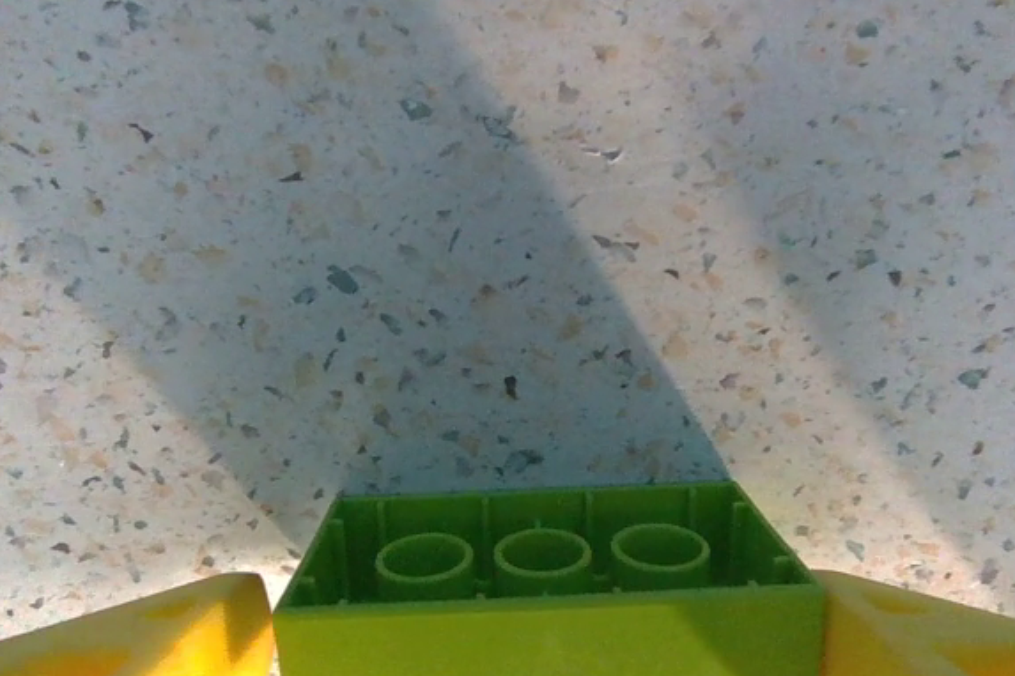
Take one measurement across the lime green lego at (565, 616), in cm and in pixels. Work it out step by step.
Real size ≈ 6.5 cm
Endpoints: (275, 629), (823, 606)
Size in the image = √((823 − 275)² + (629 − 606)²) = 548 px
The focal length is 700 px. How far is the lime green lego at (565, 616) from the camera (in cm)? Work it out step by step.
Distance from the camera = focal length × real size / size in the image = 700 × 6.5 / 548 = 8.3 cm
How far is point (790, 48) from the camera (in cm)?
9.6
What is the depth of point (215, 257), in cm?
10.0
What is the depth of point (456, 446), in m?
0.107
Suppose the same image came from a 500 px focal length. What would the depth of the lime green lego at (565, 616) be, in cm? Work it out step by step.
Distance from the camera = focal length × real size / size in the image = 500 × 6.5 / 548 = 5.9 cm
